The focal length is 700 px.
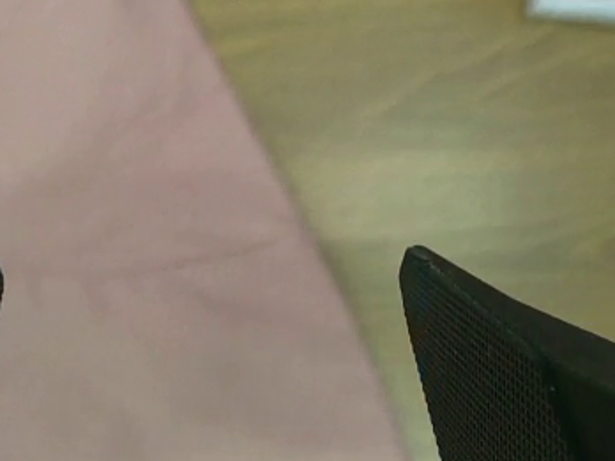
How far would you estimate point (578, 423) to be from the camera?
0.268 ft

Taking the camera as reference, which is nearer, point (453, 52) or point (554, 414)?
point (554, 414)

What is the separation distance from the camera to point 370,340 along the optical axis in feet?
0.939

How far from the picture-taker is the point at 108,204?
0.912 feet

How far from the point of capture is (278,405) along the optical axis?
0.285 m

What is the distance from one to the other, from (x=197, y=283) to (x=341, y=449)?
0.088 m

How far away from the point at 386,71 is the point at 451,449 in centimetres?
18.8

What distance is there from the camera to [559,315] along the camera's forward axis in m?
0.291

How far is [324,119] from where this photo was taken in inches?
11.12

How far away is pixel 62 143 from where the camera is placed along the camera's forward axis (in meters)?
0.276

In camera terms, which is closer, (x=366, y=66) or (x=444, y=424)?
(x=444, y=424)

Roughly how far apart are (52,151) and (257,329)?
112mm

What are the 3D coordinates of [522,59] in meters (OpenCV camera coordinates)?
(0.086, -0.069, 0.286)

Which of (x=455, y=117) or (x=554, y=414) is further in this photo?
(x=455, y=117)

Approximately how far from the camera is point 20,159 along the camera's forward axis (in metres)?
0.275

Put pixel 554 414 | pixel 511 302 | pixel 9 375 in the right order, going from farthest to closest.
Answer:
1. pixel 9 375
2. pixel 511 302
3. pixel 554 414

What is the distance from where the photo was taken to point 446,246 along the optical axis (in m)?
0.287

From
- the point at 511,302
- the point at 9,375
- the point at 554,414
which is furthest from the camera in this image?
the point at 9,375

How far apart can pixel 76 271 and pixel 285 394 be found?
9.8 cm

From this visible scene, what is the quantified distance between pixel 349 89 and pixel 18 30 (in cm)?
14.0

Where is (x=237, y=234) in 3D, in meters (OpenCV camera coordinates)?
(-0.029, 0.001, 0.282)

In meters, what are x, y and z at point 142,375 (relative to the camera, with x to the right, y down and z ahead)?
(-0.067, 0.059, 0.281)

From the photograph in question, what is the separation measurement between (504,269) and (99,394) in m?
0.171
